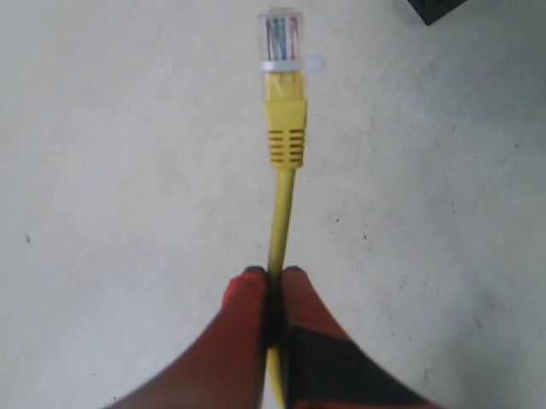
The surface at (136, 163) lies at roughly 26.6 cm from the camera.
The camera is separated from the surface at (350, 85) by 24.4 cm.
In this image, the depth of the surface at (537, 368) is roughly 21.1 cm.
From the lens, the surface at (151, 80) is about 27.1 cm away.
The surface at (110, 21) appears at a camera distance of 28.3 cm.
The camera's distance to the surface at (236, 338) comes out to 7.8 cm.
